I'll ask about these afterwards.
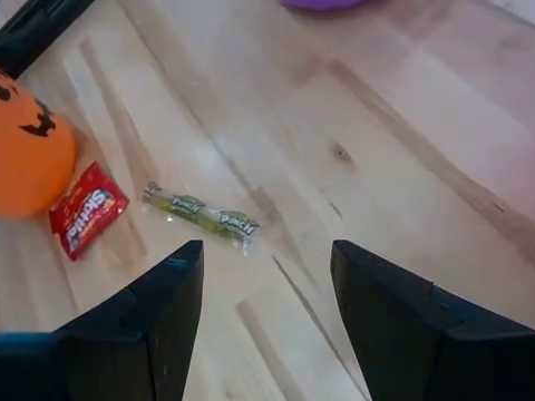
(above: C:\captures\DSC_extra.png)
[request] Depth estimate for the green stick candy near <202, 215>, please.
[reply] Its depth is about 11.4in.
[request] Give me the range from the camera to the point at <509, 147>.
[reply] 9.0in, roughly.
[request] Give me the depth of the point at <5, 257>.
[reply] The camera is 14.2in from the point at <5, 257>.
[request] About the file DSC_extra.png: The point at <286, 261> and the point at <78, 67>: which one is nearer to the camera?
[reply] The point at <286, 261>.
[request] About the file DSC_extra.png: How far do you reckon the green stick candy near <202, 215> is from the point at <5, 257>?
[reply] Straight line: 9.4in.
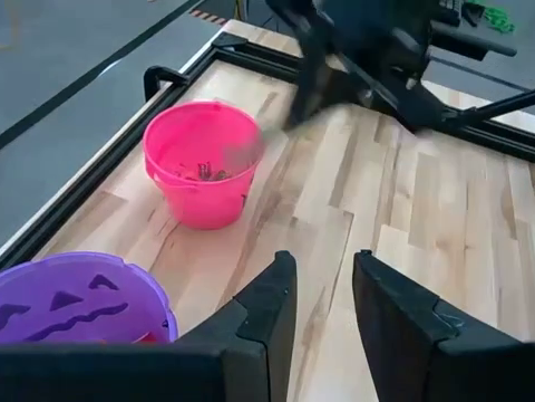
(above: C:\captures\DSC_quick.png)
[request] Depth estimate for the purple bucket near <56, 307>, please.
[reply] 13.7in or so.
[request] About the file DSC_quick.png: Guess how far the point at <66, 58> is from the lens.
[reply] Depth: 84.8in.
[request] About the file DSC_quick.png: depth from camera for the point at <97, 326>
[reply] Roughly 15.2in.
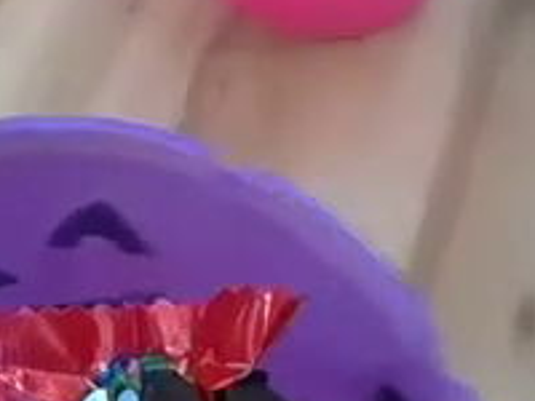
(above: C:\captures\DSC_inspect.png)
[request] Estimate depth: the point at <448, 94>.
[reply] Somewhere near 14.4in.
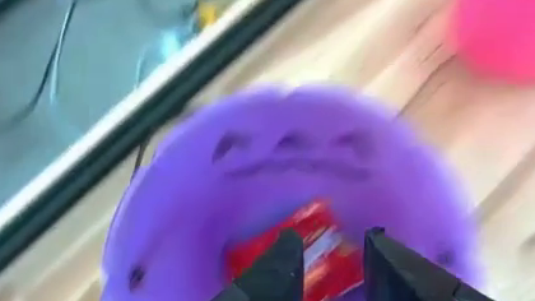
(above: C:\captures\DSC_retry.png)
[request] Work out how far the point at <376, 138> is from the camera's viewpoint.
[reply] That's 8.6in.
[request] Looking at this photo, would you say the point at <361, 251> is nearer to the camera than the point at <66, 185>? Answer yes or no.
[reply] Yes
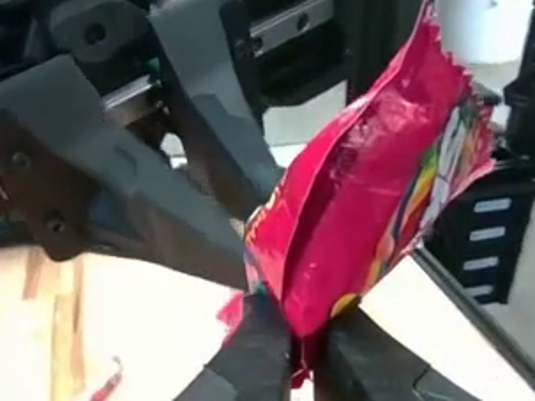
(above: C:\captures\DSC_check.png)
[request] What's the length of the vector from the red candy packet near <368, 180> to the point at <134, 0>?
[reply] Around 4.6in, point to point.
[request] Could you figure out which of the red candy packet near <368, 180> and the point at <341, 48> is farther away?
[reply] I think the point at <341, 48>.
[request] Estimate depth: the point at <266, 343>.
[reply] Its depth is about 3.3in.
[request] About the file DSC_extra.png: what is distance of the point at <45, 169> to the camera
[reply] About 12.5in.
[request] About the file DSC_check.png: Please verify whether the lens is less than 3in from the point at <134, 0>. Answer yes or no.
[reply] No
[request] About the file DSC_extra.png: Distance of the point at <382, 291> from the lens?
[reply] Depth: 3.1in.
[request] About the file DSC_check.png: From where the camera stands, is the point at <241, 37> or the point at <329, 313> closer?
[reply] Going with the point at <329, 313>.
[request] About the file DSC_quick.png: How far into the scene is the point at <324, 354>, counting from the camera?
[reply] That's 16.2in.
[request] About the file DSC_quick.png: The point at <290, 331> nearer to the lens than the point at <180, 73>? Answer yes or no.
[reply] Yes
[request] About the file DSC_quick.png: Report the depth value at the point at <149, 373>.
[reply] The depth is 1.4in.
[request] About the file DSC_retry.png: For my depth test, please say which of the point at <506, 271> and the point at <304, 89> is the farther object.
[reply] I think the point at <506, 271>.
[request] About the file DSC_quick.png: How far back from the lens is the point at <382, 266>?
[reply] I'd estimate 3.6in.
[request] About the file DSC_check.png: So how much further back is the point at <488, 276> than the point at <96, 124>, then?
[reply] Close to 23.6in.
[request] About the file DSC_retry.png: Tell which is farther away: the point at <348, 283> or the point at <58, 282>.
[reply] The point at <58, 282> is the farther one.
